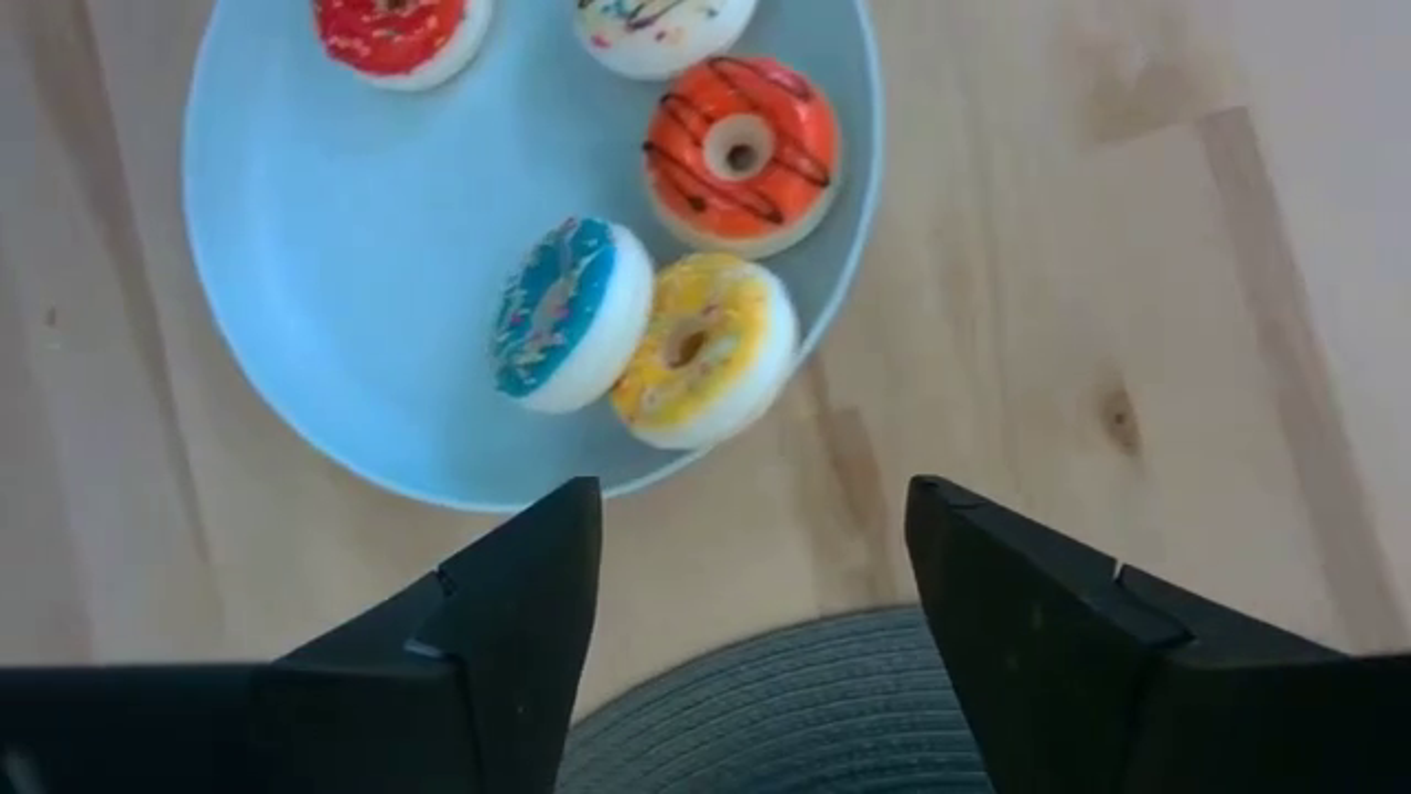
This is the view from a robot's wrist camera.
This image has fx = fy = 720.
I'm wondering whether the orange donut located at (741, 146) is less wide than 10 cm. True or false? True.
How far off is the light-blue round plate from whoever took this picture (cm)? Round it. ~20 cm.
